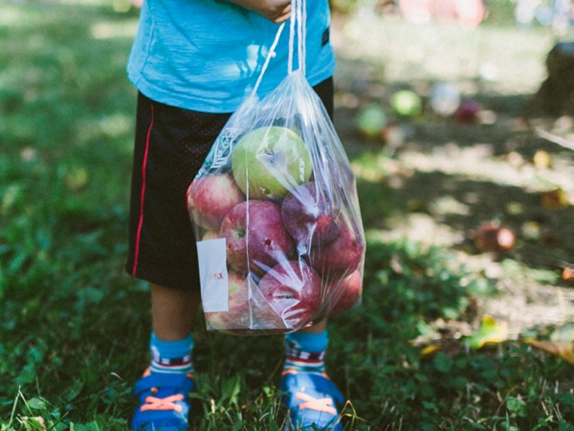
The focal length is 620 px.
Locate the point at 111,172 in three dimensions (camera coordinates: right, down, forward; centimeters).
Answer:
(-84, -20, 294)

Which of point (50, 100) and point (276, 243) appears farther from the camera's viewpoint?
point (50, 100)

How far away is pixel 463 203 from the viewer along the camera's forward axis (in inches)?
112

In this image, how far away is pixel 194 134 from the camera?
1.39 m

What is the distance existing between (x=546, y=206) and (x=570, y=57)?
1.58 m

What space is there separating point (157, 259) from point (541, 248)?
1.56 meters

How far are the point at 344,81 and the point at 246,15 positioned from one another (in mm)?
3866

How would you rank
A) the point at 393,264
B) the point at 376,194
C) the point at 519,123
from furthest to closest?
the point at 519,123 → the point at 376,194 → the point at 393,264

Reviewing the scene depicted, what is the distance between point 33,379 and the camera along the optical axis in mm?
1505

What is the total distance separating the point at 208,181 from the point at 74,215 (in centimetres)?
137

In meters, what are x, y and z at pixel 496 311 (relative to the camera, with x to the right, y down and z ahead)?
(0.65, 0.30, 1.98)

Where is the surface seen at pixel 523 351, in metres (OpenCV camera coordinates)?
(0.62, 0.36, 1.69)

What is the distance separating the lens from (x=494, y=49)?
7416 millimetres

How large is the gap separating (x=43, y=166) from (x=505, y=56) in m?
5.45

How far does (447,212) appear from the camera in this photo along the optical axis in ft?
9.03

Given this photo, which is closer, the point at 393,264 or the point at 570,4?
the point at 393,264

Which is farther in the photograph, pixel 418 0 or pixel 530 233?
pixel 418 0

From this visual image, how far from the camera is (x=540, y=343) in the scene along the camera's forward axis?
174 centimetres

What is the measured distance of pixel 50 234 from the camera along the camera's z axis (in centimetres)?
230

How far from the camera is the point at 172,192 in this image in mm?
1430

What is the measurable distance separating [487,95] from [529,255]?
9.34 feet

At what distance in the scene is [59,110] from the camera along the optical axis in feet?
12.5

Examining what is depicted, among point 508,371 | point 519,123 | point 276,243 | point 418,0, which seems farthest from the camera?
point 418,0
